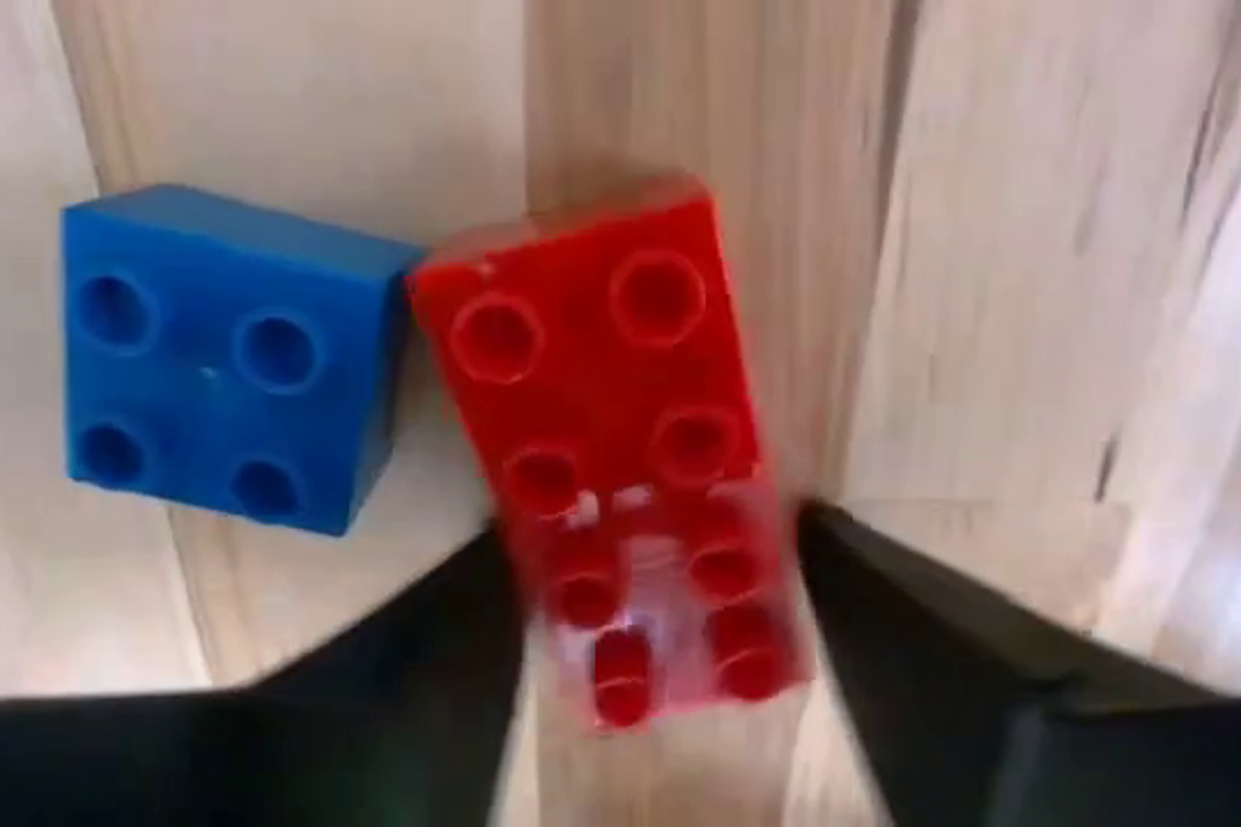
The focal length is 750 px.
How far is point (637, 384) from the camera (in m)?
0.078
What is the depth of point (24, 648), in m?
0.120
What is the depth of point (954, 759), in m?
0.070
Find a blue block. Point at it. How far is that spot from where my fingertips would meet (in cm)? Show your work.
Where the fingertips would meet: pixel (681, 543), depth ~ 10.9 cm
Blue block: pixel (228, 357), depth ~ 7.8 cm
Ahead = object depth - fingertip depth = 7.8 - 10.9 = -3.1 cm
Right of the fingertips ~ -5.1 cm
Down from the fingertips ~ -2.5 cm
Straight-line distance = sqrt(ahead**2 + right**2 + down**2) = sqrt((-3.1)**2 + (-5.1)**2 + (-2.5)**2) = 6.5 cm
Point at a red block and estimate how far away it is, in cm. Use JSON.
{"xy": [619, 449], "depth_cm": 8.1}
